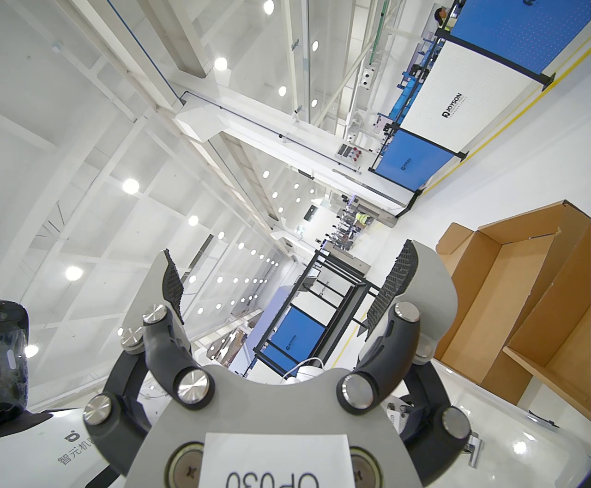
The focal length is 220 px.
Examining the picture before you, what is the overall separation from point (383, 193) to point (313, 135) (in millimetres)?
1733

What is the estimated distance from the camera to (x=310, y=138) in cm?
378.8

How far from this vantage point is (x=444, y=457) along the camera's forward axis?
0.054 meters

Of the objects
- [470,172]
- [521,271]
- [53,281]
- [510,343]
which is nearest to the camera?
[510,343]

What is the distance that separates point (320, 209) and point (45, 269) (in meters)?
5.453

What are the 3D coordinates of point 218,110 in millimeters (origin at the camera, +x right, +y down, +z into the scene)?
(-1118, -2060, 3600)

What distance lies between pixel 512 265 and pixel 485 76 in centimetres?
306.1

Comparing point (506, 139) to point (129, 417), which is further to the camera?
point (506, 139)

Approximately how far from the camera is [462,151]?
3.275m

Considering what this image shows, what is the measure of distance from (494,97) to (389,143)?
1.505 m

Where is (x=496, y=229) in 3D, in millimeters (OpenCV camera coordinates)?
(460, -14, 455)

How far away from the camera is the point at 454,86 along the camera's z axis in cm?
247.4

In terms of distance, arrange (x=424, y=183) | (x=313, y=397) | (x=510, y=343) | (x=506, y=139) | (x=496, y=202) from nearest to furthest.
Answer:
(x=313, y=397)
(x=510, y=343)
(x=496, y=202)
(x=506, y=139)
(x=424, y=183)

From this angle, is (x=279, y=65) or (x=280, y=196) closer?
(x=279, y=65)

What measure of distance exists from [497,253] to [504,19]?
2.773 m

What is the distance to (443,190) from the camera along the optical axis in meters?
3.195

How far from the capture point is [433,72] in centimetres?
246.9

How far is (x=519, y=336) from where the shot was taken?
10.69 inches

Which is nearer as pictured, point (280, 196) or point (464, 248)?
point (464, 248)

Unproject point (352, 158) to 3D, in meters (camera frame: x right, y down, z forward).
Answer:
(1.191, -1.388, 3.936)

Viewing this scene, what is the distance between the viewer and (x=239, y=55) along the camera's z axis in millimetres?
3781

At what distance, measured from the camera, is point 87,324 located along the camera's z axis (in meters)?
3.731

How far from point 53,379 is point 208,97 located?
5312 mm
